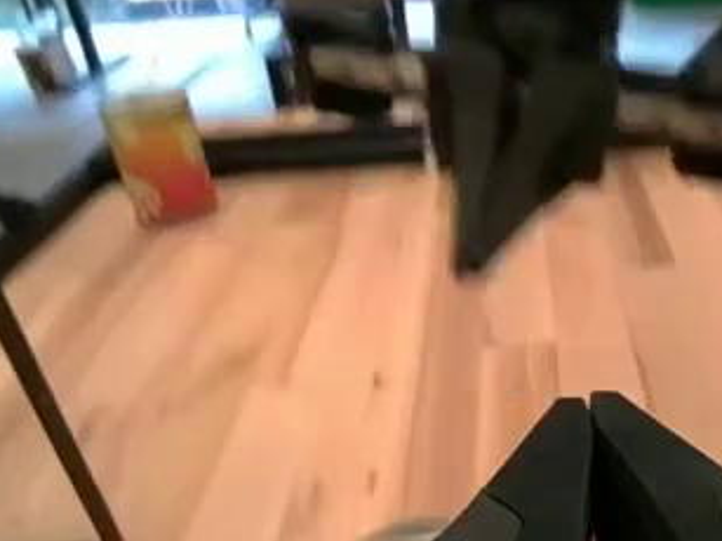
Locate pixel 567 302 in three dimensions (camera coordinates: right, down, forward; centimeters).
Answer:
(13.3, 2.0, 47.4)

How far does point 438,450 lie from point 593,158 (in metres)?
0.174

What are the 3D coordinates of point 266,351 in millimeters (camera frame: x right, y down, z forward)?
(-54, 50, 483)

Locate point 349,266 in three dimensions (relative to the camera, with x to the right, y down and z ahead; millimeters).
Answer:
(-6, -2, 561)

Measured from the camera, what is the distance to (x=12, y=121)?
3.971 metres

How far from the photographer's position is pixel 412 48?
29.6cm

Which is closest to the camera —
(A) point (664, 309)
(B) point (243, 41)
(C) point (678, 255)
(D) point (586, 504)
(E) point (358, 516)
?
(D) point (586, 504)

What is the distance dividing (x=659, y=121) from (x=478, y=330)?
21.5 centimetres

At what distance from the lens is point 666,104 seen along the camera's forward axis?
269mm

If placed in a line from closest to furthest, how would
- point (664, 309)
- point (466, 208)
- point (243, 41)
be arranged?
point (466, 208)
point (664, 309)
point (243, 41)

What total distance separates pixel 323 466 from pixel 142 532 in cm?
8.5

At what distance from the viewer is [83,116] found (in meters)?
3.880

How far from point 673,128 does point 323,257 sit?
340 millimetres

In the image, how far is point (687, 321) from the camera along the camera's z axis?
0.433m

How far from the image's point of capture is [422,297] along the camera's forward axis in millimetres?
509

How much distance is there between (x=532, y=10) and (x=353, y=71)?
77 millimetres

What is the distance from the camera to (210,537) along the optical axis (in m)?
0.357

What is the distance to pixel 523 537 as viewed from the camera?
63 mm

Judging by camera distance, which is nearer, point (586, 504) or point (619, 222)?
point (586, 504)

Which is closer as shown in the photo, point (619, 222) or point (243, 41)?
point (619, 222)

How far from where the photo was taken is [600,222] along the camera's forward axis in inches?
22.10

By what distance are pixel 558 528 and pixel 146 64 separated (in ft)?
14.090

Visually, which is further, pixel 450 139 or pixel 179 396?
pixel 179 396
